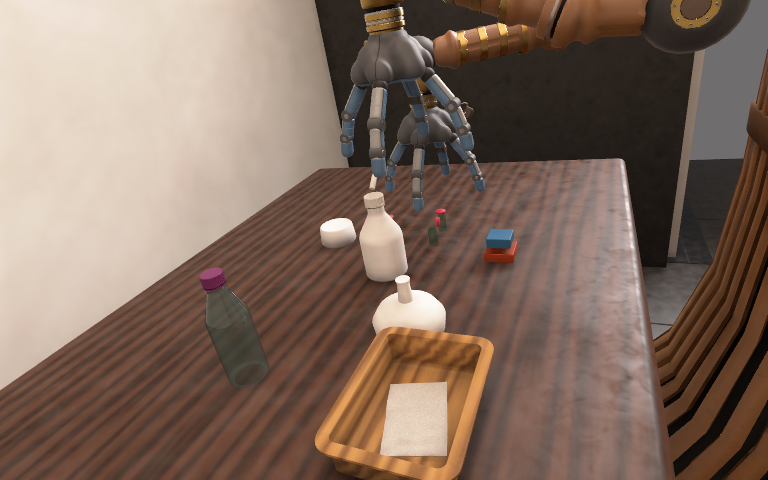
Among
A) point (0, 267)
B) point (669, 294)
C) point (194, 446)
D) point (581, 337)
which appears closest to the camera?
point (194, 446)

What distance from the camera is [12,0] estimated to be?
1051mm

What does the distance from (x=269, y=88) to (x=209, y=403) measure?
58.50 inches

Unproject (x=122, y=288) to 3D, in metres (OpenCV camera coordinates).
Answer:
(-0.773, 0.143, 1.328)

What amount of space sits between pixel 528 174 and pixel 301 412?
105.8cm

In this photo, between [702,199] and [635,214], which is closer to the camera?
[635,214]

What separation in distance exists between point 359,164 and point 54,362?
71.55 inches

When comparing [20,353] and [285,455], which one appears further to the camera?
[20,353]

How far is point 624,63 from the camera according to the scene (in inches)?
71.93

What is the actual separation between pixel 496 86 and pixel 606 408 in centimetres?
173.0

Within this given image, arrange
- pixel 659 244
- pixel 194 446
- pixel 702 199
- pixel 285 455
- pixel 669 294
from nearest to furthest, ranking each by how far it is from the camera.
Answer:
1. pixel 285 455
2. pixel 194 446
3. pixel 669 294
4. pixel 659 244
5. pixel 702 199

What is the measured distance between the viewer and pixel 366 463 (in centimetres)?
52.8

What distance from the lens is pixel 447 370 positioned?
28.34 inches

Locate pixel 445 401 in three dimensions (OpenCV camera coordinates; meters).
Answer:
(0.090, 0.238, 0.661)

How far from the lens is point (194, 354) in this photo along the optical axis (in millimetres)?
873

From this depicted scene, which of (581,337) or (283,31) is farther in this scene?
(283,31)

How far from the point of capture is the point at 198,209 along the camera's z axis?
1.577 m

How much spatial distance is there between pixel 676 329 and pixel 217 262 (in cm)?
116.5

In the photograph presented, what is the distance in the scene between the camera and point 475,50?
90.0cm

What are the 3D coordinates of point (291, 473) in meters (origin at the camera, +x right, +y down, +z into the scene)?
(-0.124, 0.313, 0.602)

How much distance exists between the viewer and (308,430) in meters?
0.662

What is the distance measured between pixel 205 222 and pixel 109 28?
64.8 centimetres

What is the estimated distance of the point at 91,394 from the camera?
0.816 metres
